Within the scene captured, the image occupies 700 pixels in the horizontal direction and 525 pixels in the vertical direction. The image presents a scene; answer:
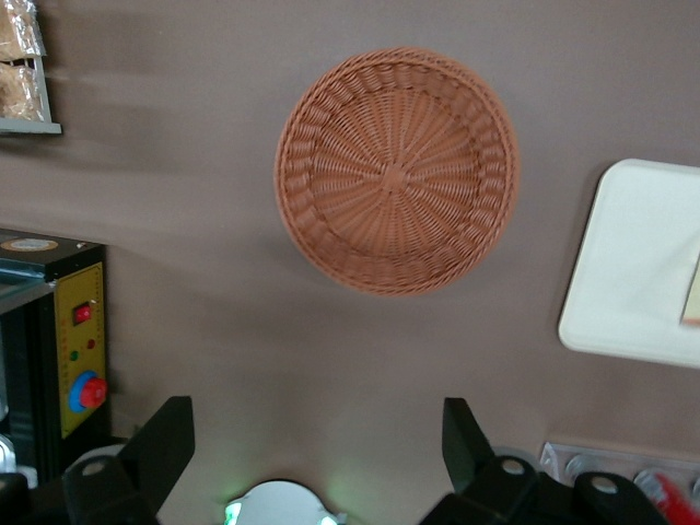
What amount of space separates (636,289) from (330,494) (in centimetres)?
56.7

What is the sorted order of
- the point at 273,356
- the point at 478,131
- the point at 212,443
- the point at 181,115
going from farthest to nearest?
the point at 212,443 → the point at 273,356 → the point at 181,115 → the point at 478,131

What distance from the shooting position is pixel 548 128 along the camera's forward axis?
53.6 centimetres

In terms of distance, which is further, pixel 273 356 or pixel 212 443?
pixel 212 443

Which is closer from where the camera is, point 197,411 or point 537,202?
point 537,202

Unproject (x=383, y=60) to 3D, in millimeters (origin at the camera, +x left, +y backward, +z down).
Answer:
(-35, -483, -237)

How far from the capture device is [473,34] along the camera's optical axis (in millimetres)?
513

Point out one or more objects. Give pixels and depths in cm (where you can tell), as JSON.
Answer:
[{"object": "basket", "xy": [397, 171], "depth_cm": 55.1}, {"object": "tray", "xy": [629, 261], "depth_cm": 57.4}, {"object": "sandwich", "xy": [692, 293]}]

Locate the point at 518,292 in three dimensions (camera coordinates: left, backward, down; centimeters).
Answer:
(-23.3, -59.5, 3.4)

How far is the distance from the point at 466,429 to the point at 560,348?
562 mm

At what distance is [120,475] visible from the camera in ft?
0.342

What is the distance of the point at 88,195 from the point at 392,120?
43.5cm

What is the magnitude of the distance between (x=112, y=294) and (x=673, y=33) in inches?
32.08

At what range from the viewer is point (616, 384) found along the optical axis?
2.042 feet

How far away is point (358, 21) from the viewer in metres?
0.516

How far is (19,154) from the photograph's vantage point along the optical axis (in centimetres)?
58.5

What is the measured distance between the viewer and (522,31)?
1.670 feet

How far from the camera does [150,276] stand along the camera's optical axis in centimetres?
62.1
